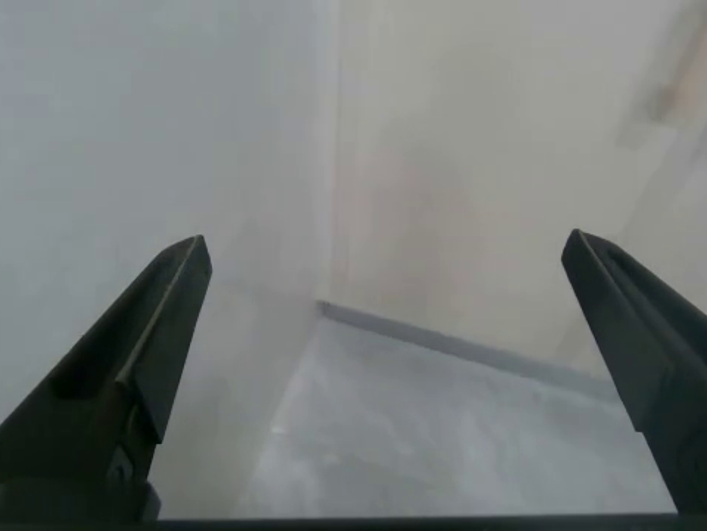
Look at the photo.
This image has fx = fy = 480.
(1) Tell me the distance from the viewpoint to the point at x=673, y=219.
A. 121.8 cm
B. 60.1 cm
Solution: B
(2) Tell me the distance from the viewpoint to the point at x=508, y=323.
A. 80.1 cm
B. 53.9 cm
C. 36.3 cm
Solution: A
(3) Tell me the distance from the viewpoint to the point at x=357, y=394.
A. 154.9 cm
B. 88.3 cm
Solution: B
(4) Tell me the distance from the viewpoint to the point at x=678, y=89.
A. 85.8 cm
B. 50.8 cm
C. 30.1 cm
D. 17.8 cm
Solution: B
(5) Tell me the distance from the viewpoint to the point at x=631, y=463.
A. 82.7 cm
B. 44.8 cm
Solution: A
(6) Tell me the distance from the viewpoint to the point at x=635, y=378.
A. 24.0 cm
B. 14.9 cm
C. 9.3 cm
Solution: C
